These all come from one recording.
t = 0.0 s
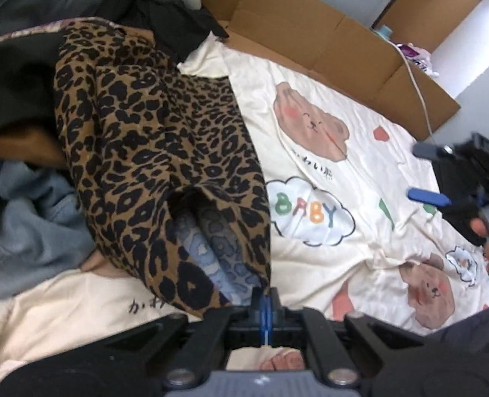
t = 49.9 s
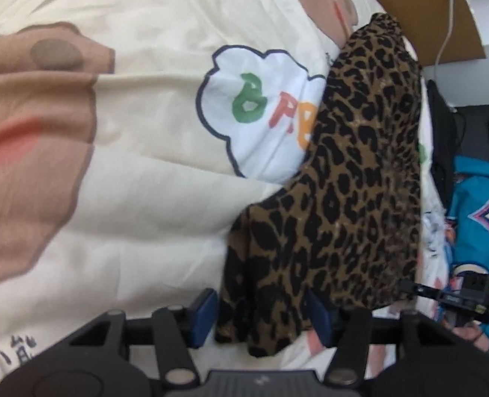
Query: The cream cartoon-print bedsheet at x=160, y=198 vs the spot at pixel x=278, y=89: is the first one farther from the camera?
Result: No
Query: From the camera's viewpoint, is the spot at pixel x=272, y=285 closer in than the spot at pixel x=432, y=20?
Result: Yes
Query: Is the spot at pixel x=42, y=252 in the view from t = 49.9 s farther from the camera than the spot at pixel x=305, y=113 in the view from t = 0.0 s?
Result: No
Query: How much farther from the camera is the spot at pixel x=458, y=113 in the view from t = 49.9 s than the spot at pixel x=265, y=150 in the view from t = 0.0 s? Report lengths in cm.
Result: 29.5 cm
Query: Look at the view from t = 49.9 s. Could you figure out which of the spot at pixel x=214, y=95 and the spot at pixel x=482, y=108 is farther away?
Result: The spot at pixel x=482, y=108
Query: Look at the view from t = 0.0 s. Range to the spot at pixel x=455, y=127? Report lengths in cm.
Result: Around 69.2 cm
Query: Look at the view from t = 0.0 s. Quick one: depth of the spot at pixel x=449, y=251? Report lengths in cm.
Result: Around 56.5 cm
